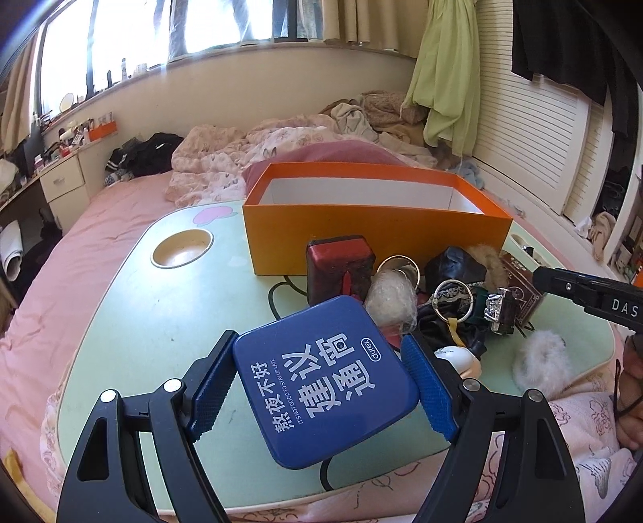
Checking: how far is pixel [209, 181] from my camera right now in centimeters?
Approximately 69.6 centimeters.
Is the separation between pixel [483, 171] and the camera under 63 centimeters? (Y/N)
N.
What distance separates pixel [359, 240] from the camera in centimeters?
Approximately 15.0 centimeters.
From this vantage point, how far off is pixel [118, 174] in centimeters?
Approximately 93.9 centimeters.
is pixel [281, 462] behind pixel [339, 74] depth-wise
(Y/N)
N.
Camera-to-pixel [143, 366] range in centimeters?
Approximately 13.9 centimeters.
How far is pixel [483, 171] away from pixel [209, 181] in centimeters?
Approximately 108.5 centimeters.
